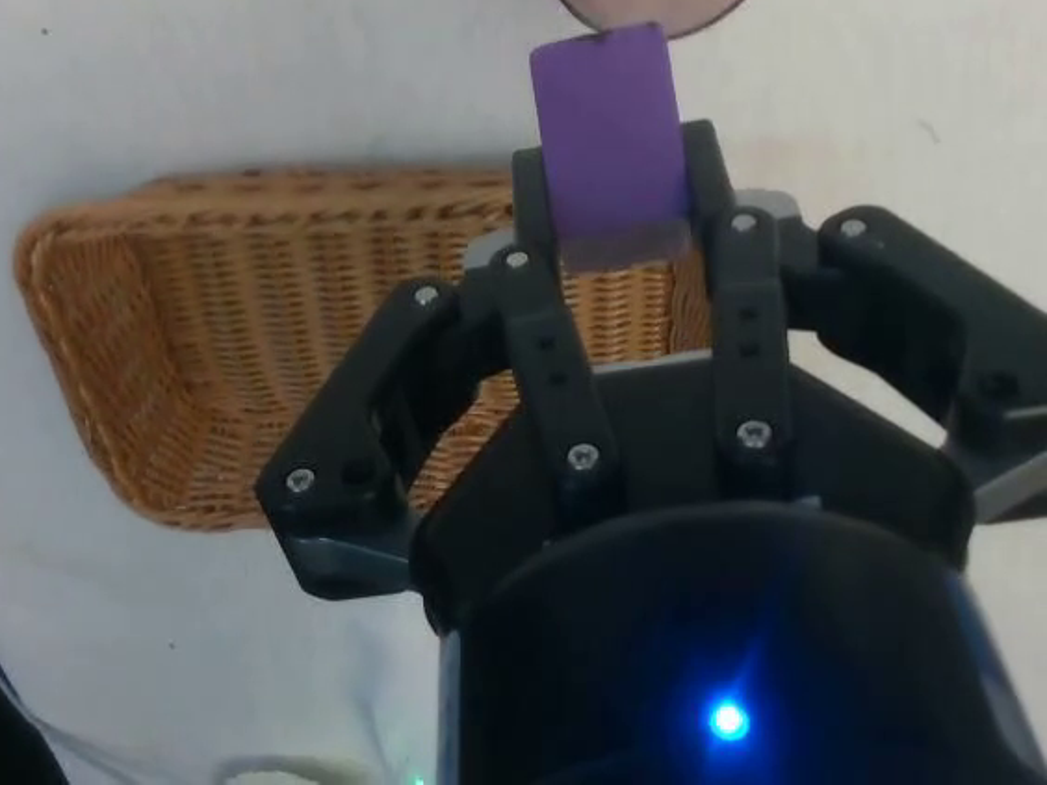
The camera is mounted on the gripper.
(1) What length does the purple block have? (Unit: inches)
Solution: 1.6 inches
(2) Estimate how far from the lens the purple block is. (Unit: inches)
Solution: 7.8 inches
(3) Do you know how wide the purple block is? (Unit: inches)
Solution: 0.9 inches
(4) In this picture, how far from the camera is the wicker basket? (Unit: inches)
Solution: 21.0 inches
